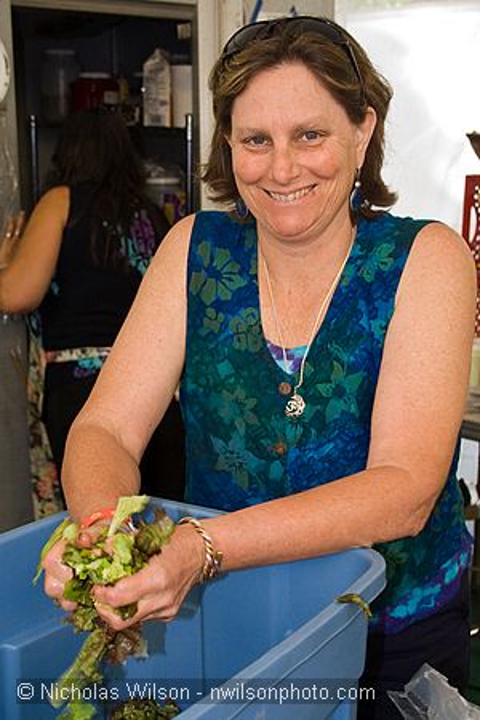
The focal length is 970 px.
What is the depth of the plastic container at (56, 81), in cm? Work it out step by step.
Edges: (60, 48), (57, 122)
Actual size ≈ 31.5 cm
Size in pixels = √((60 - 57)² + (122 - 48)²) = 74 px
Distance from the camera = focal length × actual size / size in pixels = 970 × 31.5 / 74 = 412.9 cm
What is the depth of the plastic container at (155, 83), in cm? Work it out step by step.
Edges: (156, 48), (158, 127)
Actual size ≈ 29.7 cm
Size in pixels = √((158 - 156)² + (127 - 48)²) = 79 px
Distance from the camera = focal length × actual size / size in pixels = 970 × 29.7 / 79 = 364.7 cm
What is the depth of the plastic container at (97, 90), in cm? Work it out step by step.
Edges: (69, 92), (120, 92)
Actual size ≈ 20.8 cm
Size in pixels = 120 - 69 = 51 px
Distance from the camera = focal length × actual size / size in pixels = 970 × 20.8 / 51 = 395.6 cm
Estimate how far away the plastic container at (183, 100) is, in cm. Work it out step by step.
Edges: (181, 64), (182, 128)
Actual size ≈ 23.9 cm
Size in pixels = √((182 - 181)² + (128 - 64)²) = 64 px
Distance from the camera = focal length × actual size / size in pixels = 970 × 23.9 / 64 = 362.2 cm
